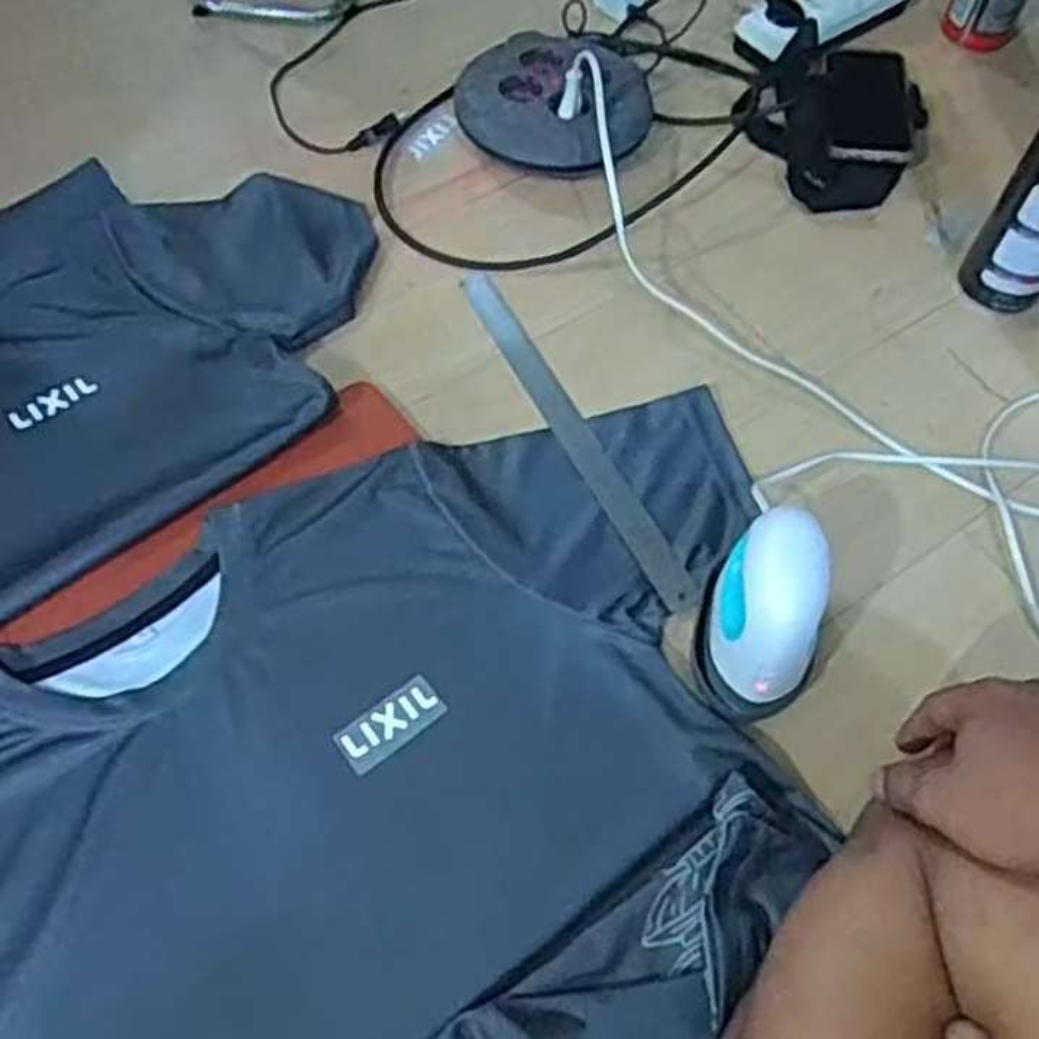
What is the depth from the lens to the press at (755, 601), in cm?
62.8
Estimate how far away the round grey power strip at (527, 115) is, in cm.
88.7
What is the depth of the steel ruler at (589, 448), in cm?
76.2
